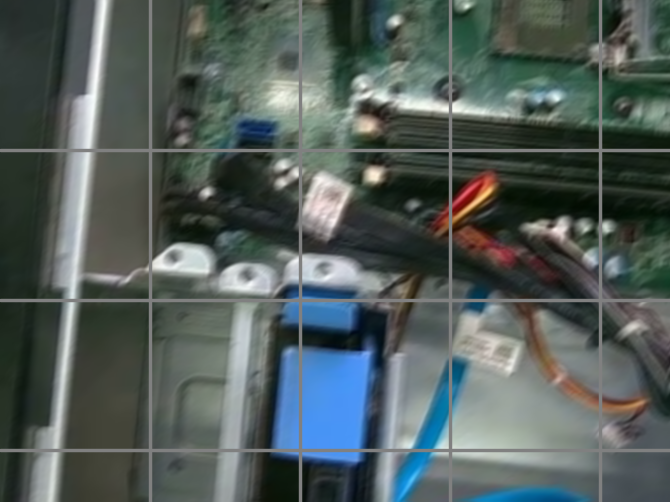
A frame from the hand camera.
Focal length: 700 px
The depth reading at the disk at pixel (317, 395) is 16.6 centimetres.
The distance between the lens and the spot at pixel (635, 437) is 31.1 centimetres.
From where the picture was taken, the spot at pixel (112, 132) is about 21.9 centimetres away.
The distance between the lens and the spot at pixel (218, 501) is 16.6 centimetres.
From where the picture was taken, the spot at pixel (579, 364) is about 31.5 centimetres away.
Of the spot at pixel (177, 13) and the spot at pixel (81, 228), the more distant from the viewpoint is the spot at pixel (177, 13).
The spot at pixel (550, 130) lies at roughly 30.8 centimetres from the camera.
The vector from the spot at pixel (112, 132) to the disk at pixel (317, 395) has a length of 11.1 centimetres.
